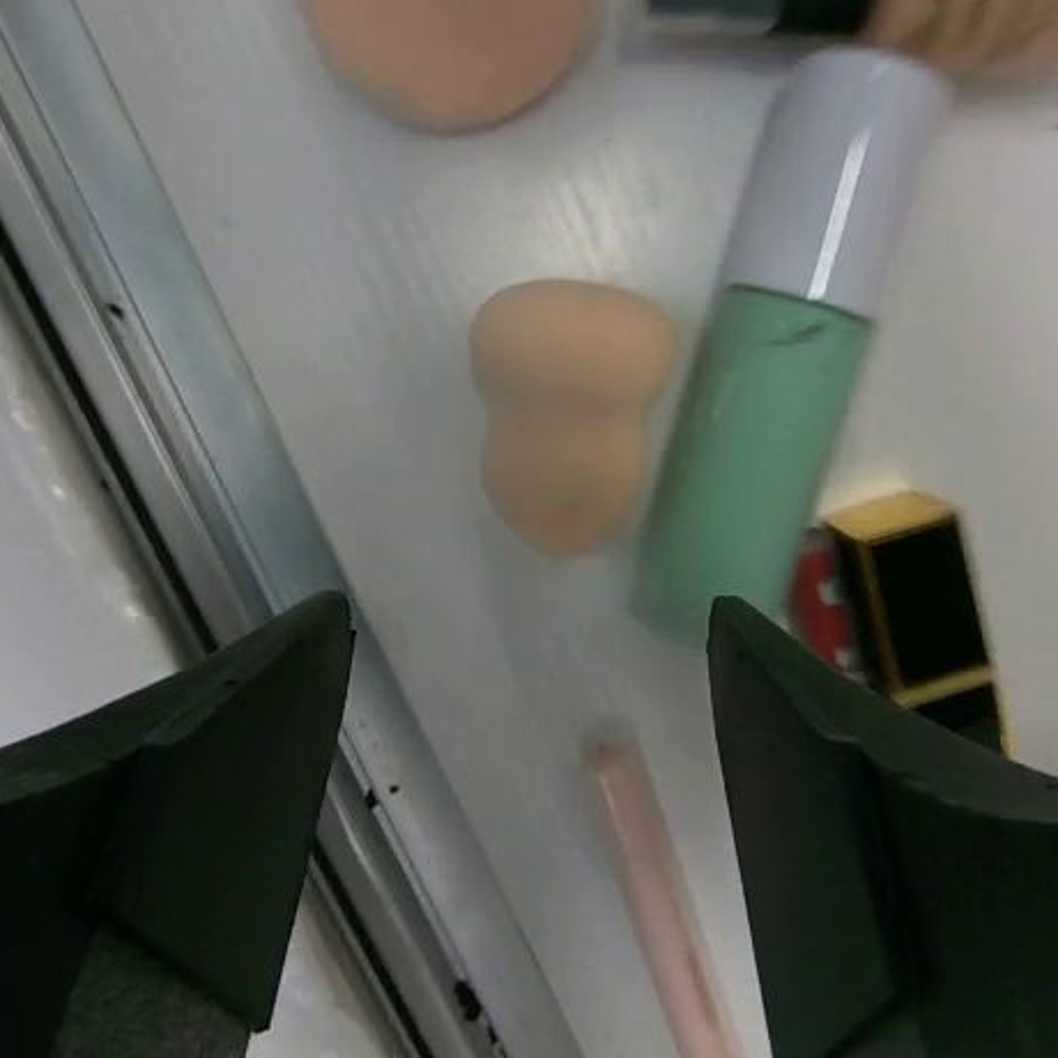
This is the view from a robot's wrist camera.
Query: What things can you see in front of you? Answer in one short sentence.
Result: I see a green tube with a white cap, a beige sponge-like object, a pink stick, a black-and-gold item, a round pinkish object and a metal rail.
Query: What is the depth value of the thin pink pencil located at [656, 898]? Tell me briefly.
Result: Somewhere near 8.6 inches.
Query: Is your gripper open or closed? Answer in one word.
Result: Open
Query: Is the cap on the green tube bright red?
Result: No, the cap is white.
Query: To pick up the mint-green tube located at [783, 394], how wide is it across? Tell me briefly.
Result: Something like 1.3 inches.
